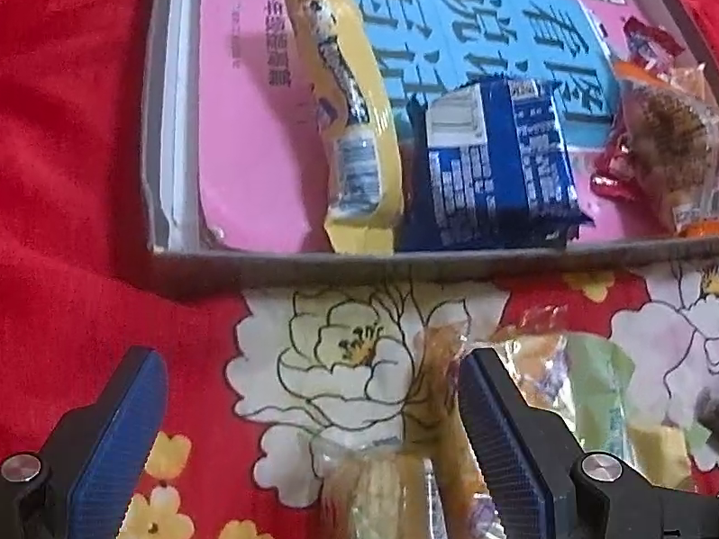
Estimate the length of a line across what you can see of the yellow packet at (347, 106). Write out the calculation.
Physical span ≈ 2.7 cm
Edge pixels: (316, 113), (387, 99)
Span in pixels = √((387 − 316)² + (113 − 99)²) = 72 px
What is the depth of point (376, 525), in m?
0.14
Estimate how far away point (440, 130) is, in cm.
19.3
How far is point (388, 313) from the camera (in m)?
0.19
